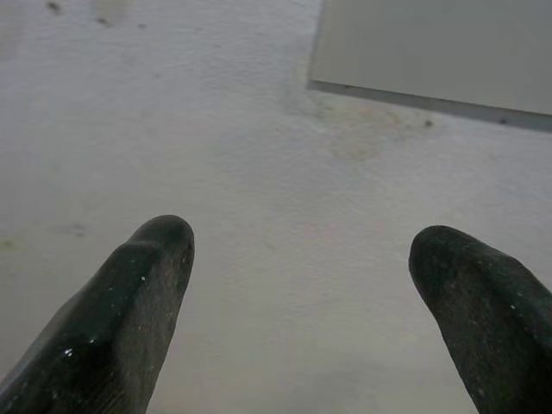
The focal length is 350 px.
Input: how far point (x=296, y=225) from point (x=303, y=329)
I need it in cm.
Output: 12.6 cm
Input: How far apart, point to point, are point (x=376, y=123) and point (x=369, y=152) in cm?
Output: 2.2 cm
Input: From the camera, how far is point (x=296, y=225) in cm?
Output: 30.0 cm
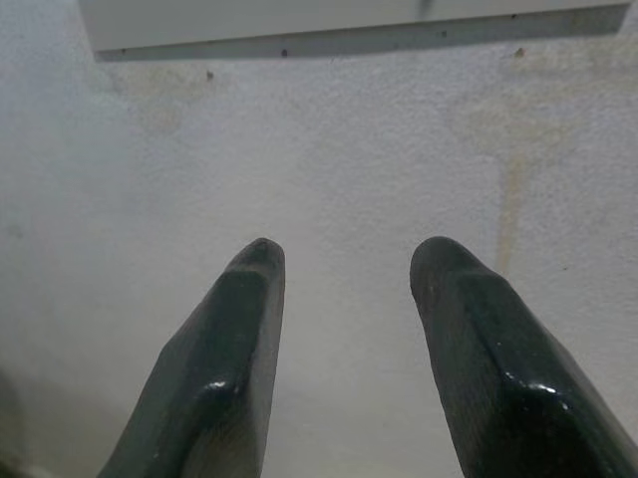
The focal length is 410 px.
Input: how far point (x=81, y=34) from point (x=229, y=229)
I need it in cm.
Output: 16.2 cm
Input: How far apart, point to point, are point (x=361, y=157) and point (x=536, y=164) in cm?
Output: 8.7 cm
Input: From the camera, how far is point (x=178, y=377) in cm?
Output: 5.8 cm
